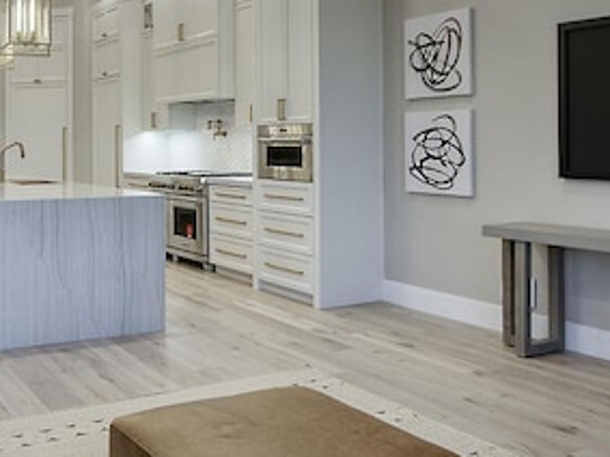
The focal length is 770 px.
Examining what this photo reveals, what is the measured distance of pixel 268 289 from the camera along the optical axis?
604cm

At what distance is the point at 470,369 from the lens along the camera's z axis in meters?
4.17

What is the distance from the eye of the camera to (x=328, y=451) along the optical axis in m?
2.09

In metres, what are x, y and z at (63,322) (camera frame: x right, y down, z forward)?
(-1.40, 0.54, 4.39)

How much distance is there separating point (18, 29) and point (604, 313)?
3835mm

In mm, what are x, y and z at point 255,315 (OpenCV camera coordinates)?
(-347, 570, 5235)

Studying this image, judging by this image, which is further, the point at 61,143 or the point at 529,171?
the point at 61,143

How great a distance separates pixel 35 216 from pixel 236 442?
260cm

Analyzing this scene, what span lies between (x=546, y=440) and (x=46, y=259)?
8.73ft

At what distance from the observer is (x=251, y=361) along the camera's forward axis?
13.8 feet

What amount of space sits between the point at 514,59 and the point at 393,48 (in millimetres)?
1023

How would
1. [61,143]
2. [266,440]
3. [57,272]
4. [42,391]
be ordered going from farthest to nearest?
[61,143], [57,272], [42,391], [266,440]

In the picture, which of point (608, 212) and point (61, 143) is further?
point (61, 143)

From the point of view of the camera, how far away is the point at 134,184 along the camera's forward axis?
7.93 m

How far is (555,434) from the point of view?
3.33 meters

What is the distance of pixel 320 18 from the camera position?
5283 millimetres

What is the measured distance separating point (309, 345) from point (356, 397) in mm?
905

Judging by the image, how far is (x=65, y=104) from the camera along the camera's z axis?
892 centimetres

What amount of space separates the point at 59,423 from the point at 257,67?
11.6 ft

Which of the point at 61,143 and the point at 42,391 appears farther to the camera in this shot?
the point at 61,143

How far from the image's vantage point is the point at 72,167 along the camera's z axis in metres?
8.95

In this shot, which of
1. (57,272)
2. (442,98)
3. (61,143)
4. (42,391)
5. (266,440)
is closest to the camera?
(266,440)

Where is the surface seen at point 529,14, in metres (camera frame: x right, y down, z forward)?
(1.28, -1.25, 4.62)
